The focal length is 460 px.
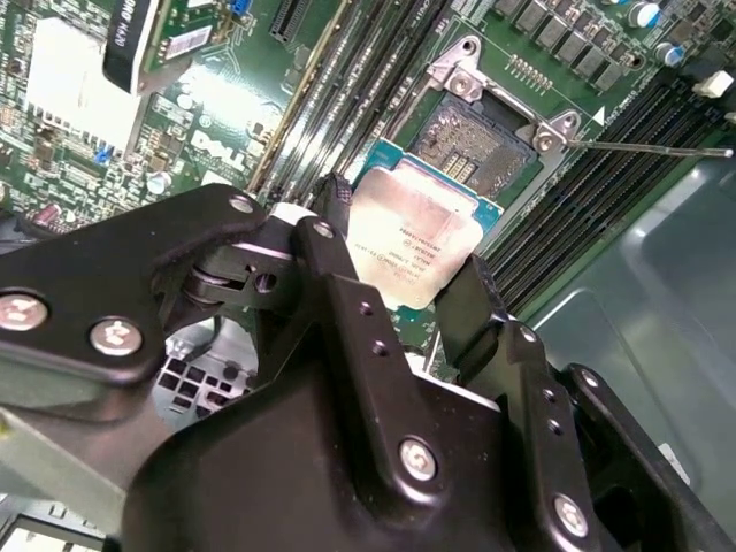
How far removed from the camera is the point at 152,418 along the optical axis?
67 mm

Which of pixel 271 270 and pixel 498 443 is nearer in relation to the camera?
pixel 498 443

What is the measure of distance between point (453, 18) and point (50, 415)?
0.187 metres

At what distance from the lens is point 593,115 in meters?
0.200

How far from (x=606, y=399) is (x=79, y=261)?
116 mm

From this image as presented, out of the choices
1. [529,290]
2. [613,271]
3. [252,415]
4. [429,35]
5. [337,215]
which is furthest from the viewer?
[529,290]

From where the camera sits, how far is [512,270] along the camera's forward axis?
245mm

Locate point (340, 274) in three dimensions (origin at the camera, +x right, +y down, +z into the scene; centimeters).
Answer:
(-0.6, 0.0, 10.1)

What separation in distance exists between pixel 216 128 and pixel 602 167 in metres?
0.180

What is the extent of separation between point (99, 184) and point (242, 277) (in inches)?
6.70

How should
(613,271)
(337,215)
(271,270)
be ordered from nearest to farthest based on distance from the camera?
1. (271,270)
2. (337,215)
3. (613,271)

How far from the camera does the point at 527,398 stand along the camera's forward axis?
0.303 feet

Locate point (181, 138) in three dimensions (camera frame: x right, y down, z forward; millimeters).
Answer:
(-88, -63, 215)

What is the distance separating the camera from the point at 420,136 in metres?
0.206

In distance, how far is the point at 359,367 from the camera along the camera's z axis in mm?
74

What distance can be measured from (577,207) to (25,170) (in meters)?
0.277

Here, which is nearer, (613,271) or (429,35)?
(429,35)

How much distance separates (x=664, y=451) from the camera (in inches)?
6.45

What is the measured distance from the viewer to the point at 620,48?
18.3 cm

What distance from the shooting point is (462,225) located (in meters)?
0.147

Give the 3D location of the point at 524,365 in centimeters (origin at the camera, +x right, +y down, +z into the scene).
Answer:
(3.6, 2.1, 10.4)

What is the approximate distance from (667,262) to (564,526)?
0.180m

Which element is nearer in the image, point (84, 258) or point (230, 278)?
point (84, 258)
